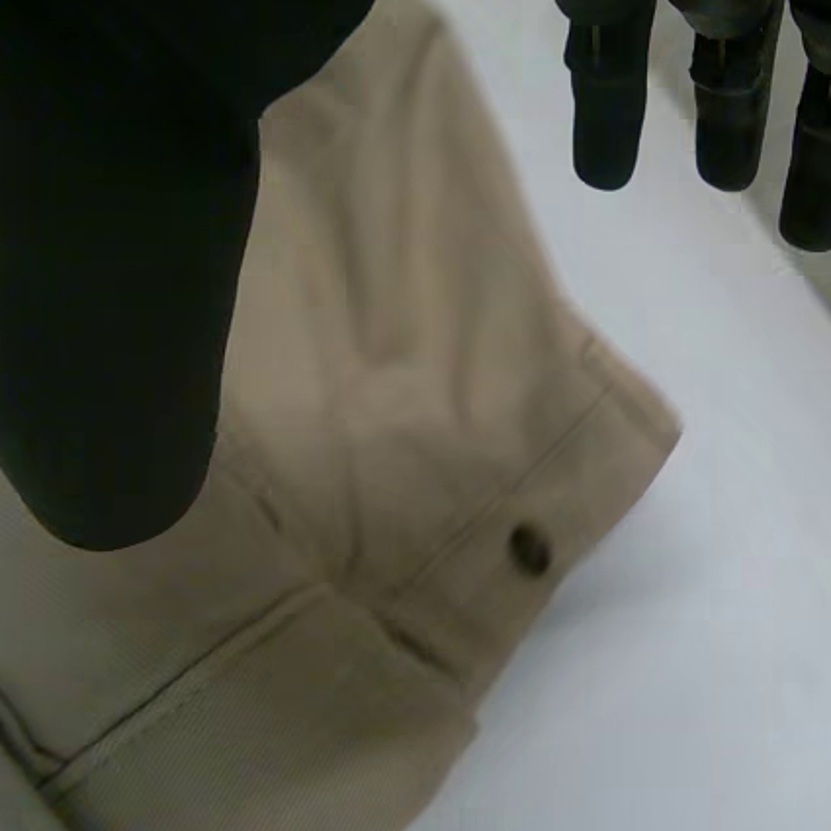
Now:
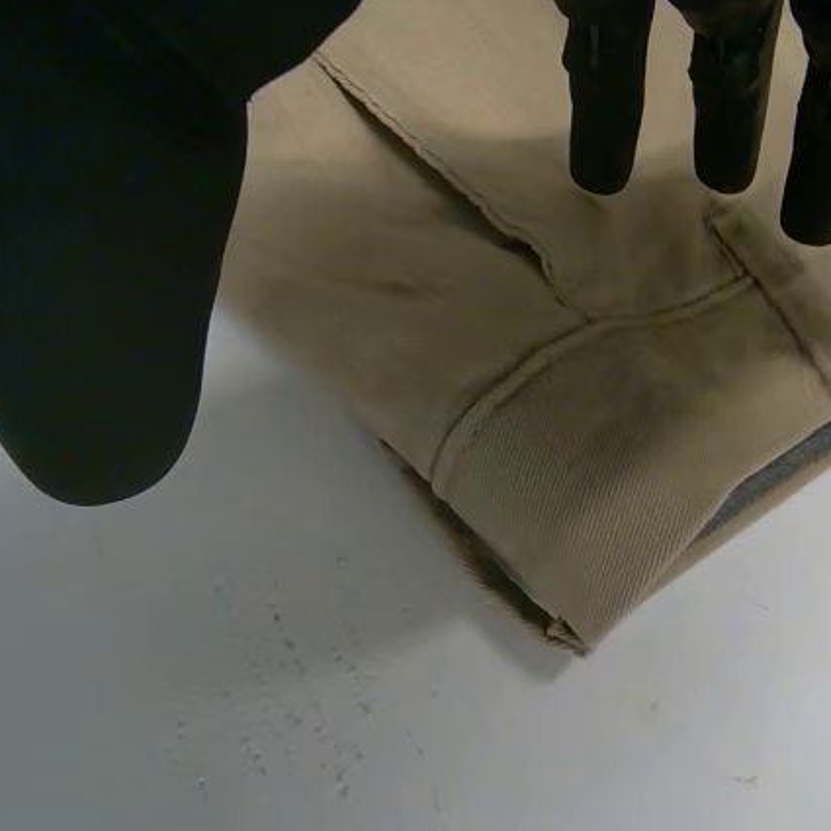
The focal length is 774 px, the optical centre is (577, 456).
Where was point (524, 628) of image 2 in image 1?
out of view
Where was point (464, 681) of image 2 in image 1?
out of view
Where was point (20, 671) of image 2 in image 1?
out of view
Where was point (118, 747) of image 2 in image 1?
out of view
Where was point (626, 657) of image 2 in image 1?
out of view
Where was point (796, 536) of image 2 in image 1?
out of view
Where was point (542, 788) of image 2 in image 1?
out of view
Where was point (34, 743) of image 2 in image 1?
out of view
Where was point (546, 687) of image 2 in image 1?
out of view
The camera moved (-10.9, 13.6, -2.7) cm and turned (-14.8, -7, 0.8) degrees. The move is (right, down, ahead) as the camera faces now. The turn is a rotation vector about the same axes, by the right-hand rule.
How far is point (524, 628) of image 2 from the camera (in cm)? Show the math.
Match in image 1: out of view, so can't triangulate
Estimated depth ≈ 14.8 cm
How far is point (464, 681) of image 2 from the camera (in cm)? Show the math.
Match in image 1: out of view, so can't triangulate
Estimated depth ≈ 14.0 cm
